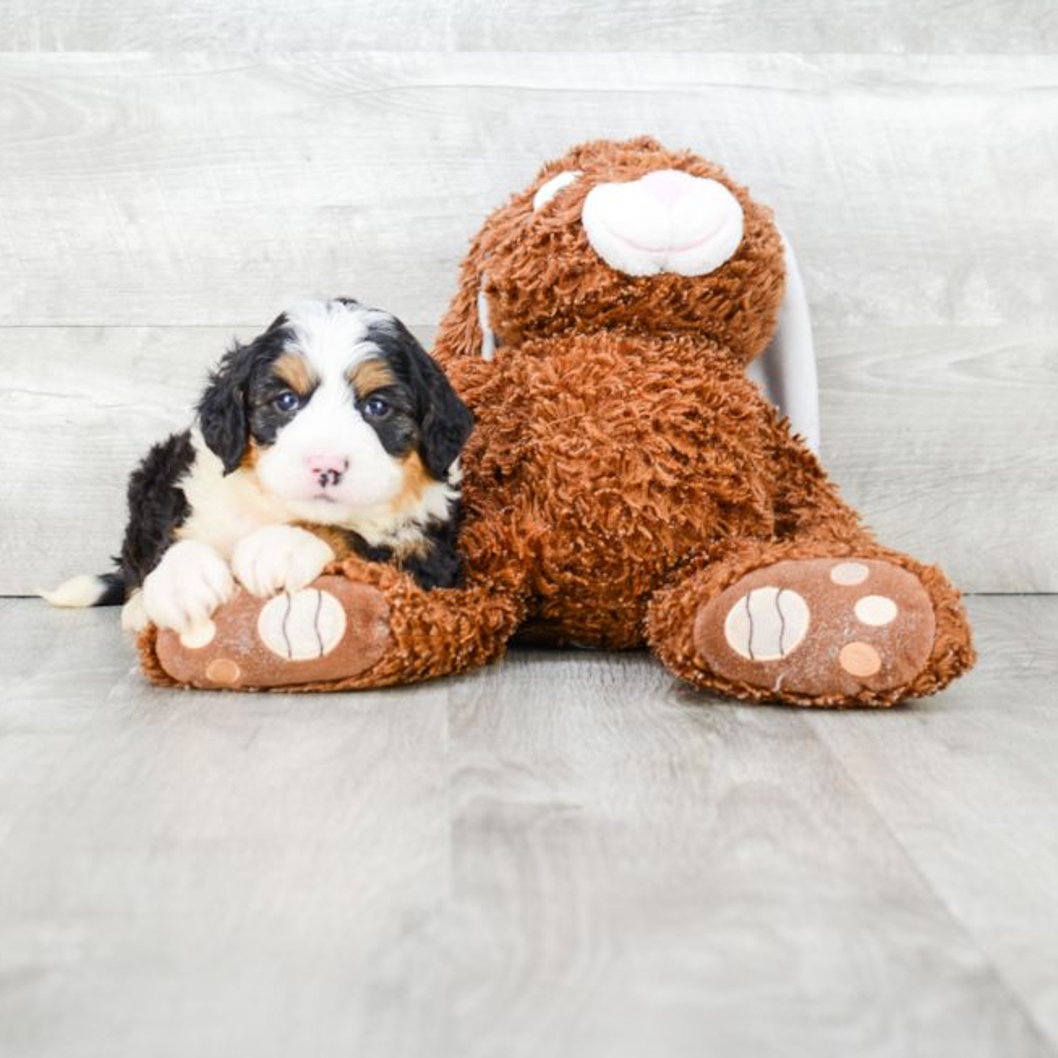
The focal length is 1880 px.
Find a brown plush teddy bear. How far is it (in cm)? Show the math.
Pixel: (619, 475)
Opposite edges: (140, 644), (781, 423)
Span in the image = sqrt((781 - 140)^2 + (644 - 423)^2) = 678 px
Physical span ≈ 38.6 cm
Distance from the camera = focal length * physical span / span in the image = 1880 * 38.6 / 678 = 107.0 cm
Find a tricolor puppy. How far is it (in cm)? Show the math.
Pixel: (295, 473)
Opposite edges: (55, 603), (447, 379)
Span in the image = sqrt((447 - 55)^2 + (603 - 379)^2) = 451 px
Physical span ≈ 24.0 cm
Distance from the camera = focal length * physical span / span in the image = 1880 * 24.0 / 451 = 100.0 cm
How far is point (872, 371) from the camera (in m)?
1.311
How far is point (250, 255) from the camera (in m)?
1.292
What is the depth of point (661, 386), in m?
1.072
